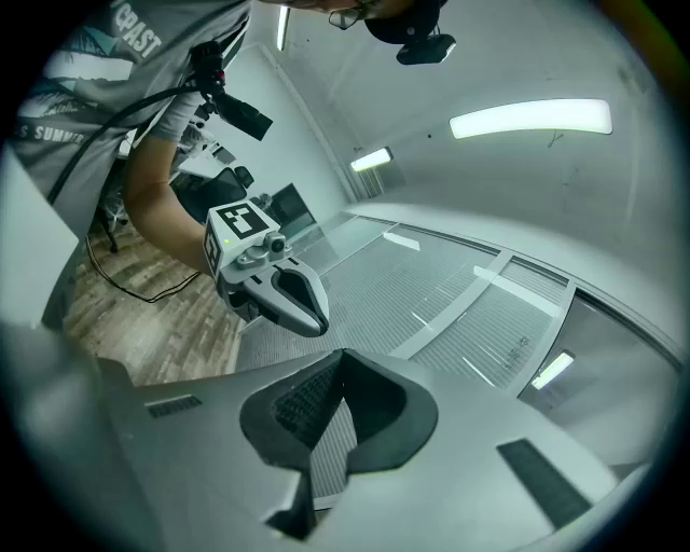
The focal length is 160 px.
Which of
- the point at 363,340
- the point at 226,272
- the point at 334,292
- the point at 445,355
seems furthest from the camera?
the point at 334,292

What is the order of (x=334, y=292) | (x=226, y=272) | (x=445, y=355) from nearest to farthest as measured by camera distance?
(x=226, y=272) → (x=445, y=355) → (x=334, y=292)

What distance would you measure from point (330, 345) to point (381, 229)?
1.539 m

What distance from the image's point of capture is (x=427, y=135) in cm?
198.7

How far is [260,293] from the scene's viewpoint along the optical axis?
6.56 inches

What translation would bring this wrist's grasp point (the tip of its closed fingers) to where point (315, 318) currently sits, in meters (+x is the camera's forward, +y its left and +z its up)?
(0.063, 0.025, 0.003)

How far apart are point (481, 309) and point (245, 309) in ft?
3.469

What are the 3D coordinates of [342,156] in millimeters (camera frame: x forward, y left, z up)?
(3233, 65, 2594)

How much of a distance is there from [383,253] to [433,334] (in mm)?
975

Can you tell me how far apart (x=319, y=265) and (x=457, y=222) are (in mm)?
1620

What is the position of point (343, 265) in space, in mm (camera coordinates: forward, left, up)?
(1783, 20, 66)

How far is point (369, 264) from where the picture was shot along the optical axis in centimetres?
157.6

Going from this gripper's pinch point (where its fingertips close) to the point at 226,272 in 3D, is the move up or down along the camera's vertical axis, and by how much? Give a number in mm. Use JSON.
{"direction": "up", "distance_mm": 52}

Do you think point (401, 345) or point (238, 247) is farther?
point (401, 345)

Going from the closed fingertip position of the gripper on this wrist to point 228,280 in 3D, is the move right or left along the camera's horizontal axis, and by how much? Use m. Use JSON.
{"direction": "left", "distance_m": 0.128}

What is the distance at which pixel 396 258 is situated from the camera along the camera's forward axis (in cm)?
145.9

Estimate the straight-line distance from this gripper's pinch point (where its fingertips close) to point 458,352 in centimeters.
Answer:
86.6

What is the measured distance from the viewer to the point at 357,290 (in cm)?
137.5

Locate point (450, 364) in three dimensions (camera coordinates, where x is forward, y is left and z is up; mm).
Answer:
(644, -506, -451)

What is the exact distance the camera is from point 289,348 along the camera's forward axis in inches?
48.50

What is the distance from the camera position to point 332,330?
1.169m

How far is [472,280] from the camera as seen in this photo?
894mm

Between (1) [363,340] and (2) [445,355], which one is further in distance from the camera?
(1) [363,340]

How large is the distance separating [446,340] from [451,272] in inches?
20.22

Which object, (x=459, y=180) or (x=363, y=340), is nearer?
(x=363, y=340)

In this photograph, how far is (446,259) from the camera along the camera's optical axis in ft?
3.741

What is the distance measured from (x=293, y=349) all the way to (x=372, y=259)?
1105 millimetres
